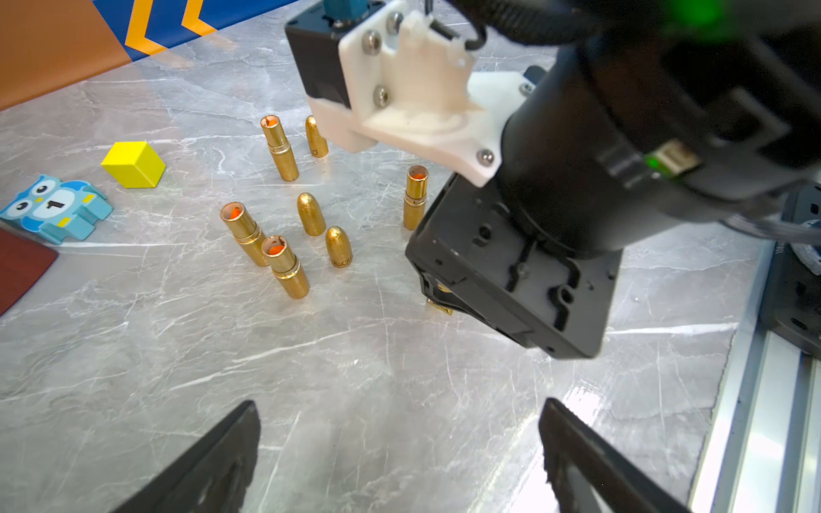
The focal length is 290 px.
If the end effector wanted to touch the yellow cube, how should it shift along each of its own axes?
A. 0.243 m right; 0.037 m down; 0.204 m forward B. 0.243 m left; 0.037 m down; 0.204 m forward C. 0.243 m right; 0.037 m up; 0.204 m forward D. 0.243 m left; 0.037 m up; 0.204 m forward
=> D
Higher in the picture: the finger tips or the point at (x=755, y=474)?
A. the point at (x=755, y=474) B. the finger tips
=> B
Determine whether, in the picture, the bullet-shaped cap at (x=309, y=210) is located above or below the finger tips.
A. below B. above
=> B
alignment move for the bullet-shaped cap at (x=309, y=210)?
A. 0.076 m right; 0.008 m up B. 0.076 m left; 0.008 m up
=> B
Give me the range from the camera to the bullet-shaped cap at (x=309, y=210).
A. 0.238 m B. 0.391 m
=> A
